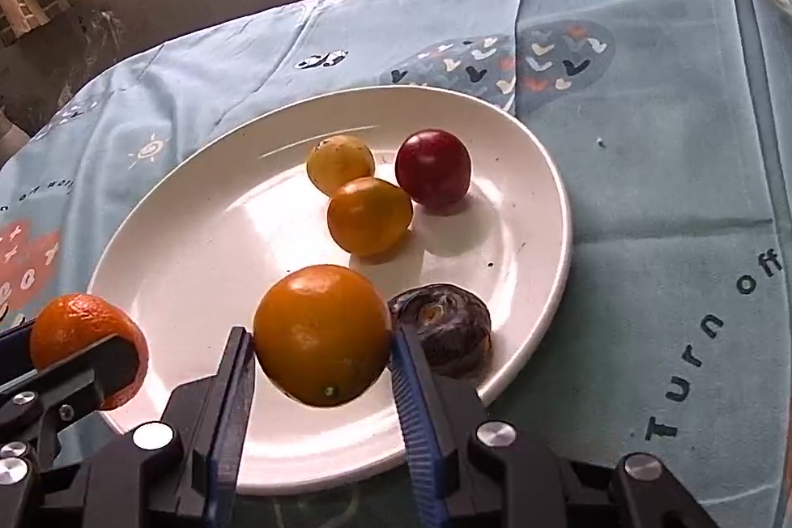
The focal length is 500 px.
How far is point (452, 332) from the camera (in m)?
0.174
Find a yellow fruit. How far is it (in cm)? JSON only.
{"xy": [338, 162], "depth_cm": 26.8}
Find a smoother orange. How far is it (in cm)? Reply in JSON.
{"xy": [322, 334], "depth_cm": 11.2}
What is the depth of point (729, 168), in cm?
18.8
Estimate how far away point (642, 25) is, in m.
0.290
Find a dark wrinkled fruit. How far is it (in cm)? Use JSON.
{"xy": [444, 328], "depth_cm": 17.7}
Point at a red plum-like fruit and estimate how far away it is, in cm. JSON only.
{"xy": [433, 170], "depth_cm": 24.0}
